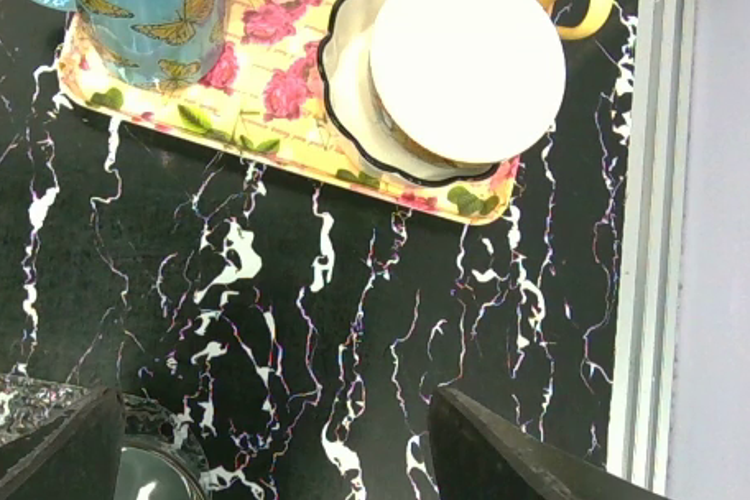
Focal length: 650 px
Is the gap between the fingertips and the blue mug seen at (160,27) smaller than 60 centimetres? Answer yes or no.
Yes.
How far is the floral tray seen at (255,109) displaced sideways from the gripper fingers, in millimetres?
Probably 17 millimetres left.
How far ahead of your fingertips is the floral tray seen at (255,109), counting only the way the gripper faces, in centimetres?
29 centimetres ahead.
